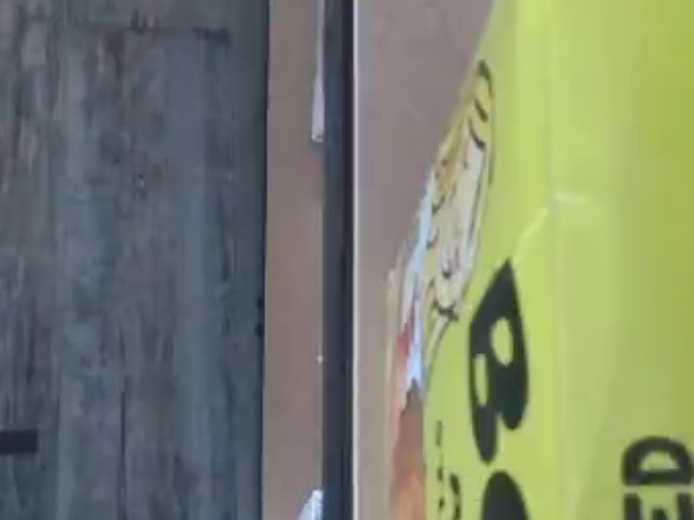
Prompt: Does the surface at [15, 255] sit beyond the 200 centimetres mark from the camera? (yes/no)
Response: no

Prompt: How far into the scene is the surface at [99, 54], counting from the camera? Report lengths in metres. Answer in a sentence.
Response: The camera is separated from the surface at [99, 54] by 1.086 metres.

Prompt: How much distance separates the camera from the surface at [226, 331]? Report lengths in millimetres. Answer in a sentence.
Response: The camera is separated from the surface at [226, 331] by 1024 millimetres.

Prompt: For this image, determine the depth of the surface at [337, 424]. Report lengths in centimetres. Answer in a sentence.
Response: The surface at [337, 424] sits 29.6 centimetres from the camera.

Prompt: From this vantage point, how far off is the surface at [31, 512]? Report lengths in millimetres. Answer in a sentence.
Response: The distance from the camera to the surface at [31, 512] is 962 millimetres.

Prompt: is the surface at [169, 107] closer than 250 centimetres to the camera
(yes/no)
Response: yes

